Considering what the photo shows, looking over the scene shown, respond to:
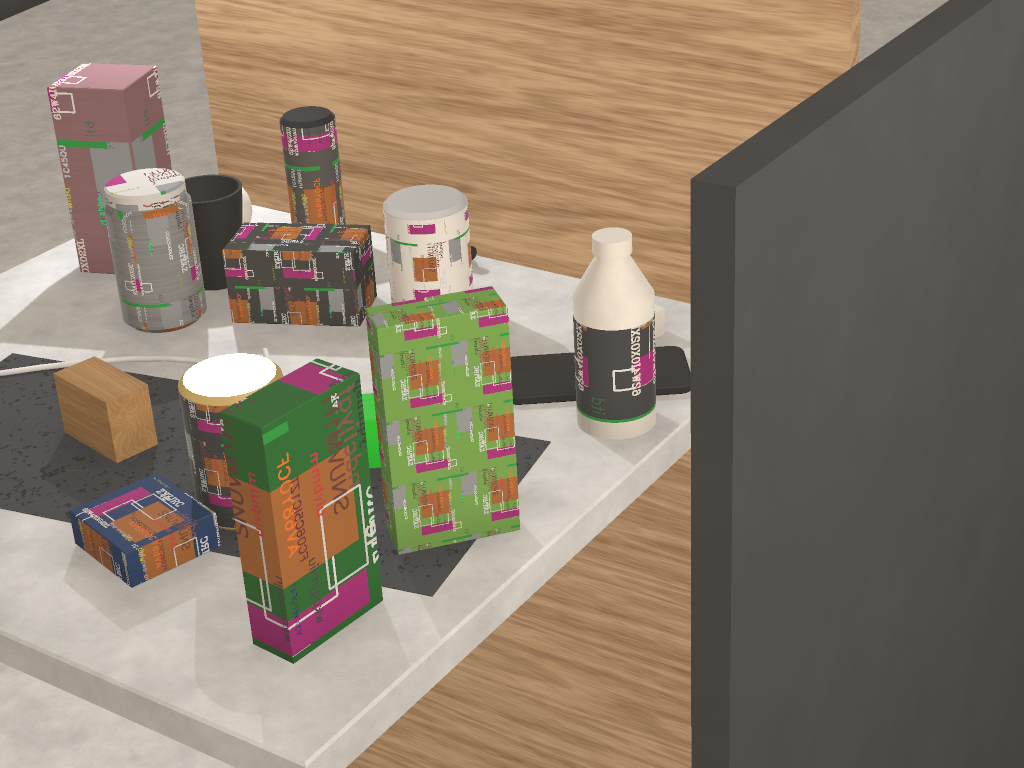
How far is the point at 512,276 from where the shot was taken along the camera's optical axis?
1.614 m

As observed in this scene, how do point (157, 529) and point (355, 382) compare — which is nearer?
point (355, 382)

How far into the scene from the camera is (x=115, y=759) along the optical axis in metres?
2.311

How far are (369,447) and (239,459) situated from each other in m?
0.262

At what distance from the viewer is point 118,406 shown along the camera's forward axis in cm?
132.6

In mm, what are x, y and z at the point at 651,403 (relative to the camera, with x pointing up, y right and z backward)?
(-15, 108, -1338)

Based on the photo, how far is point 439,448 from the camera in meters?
1.179

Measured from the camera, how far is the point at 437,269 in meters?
1.494

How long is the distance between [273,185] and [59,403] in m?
0.568

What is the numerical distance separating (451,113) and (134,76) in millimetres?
308

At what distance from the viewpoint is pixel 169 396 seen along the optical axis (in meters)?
1.436

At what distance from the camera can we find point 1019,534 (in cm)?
116.9

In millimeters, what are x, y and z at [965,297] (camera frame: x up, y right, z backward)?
(48, 249, -949)

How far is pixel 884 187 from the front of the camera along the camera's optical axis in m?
0.806

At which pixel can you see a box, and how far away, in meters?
[145,529], 1.200 meters

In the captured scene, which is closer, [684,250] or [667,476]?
[684,250]

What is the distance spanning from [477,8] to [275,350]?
391 mm

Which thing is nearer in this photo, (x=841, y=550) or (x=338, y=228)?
(x=841, y=550)
